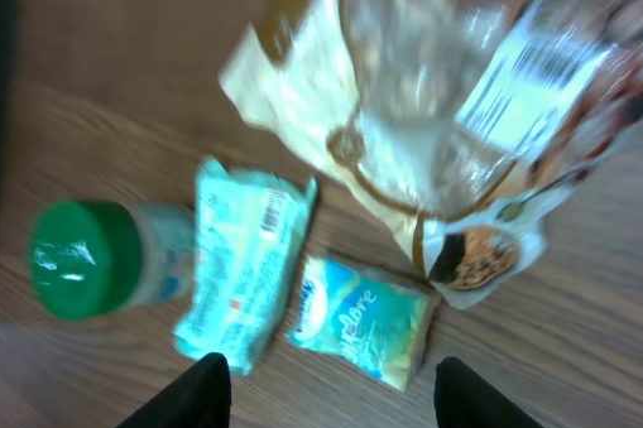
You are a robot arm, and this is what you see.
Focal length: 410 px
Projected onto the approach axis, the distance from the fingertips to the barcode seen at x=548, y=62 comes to 10.9 centimetres.
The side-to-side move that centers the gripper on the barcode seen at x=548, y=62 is 8.7 centimetres right.
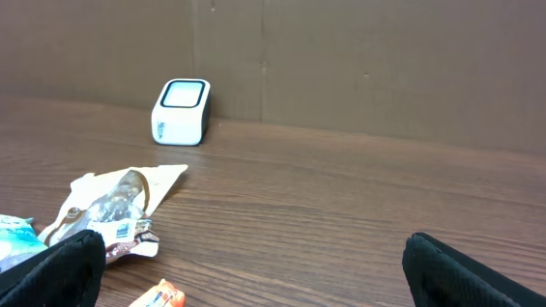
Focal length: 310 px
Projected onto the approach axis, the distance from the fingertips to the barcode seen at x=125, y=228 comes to 17.3 centimetres.
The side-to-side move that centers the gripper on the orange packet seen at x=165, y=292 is 6.9 centimetres left.
